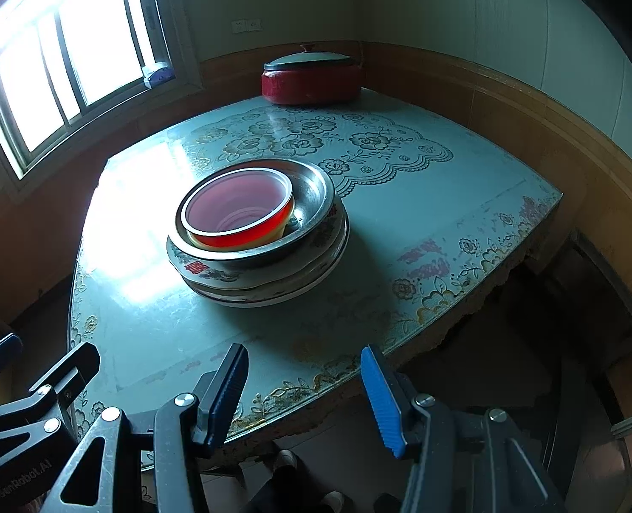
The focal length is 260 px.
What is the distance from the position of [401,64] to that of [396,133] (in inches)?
49.07

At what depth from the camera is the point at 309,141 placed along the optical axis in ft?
1.697

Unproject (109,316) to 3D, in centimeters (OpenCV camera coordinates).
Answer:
(-27.4, 7.4, 26.2)

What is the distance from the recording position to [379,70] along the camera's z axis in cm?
143.9

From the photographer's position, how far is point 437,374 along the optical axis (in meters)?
0.886

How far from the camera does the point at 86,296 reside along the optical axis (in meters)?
0.286

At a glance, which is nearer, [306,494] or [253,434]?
[253,434]

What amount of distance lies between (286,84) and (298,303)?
67.5 cm

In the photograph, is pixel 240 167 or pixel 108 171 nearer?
pixel 240 167

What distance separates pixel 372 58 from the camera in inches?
56.09

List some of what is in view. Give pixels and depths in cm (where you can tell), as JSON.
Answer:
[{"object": "red lidded pot", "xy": [311, 79], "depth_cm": 62.8}, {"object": "steel dish", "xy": [314, 195], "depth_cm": 27.7}, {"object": "window", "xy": [68, 68]}, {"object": "red bowl", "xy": [237, 212], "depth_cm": 29.5}]

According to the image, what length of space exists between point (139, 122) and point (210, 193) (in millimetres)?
1350

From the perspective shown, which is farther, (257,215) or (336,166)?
(336,166)

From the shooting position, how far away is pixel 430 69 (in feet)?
3.712

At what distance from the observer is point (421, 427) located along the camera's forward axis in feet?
0.207

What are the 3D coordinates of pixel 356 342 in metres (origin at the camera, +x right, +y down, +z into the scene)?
(0.038, 0.080, 0.233)

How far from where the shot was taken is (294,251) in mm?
229

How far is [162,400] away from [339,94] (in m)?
0.821
